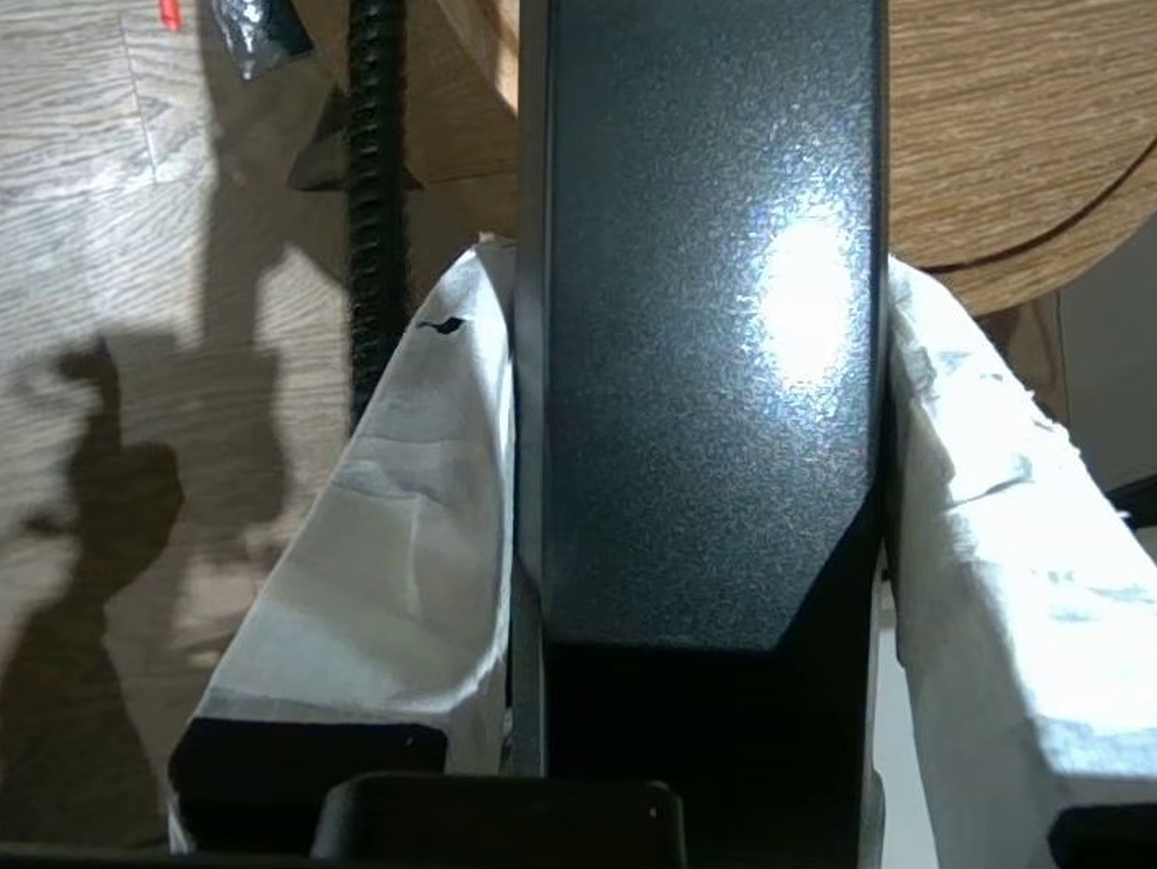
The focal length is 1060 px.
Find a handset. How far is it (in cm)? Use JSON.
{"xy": [710, 222], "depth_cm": 9.7}
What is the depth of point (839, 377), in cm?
9.6
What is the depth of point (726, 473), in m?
0.095
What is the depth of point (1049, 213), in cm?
40.7
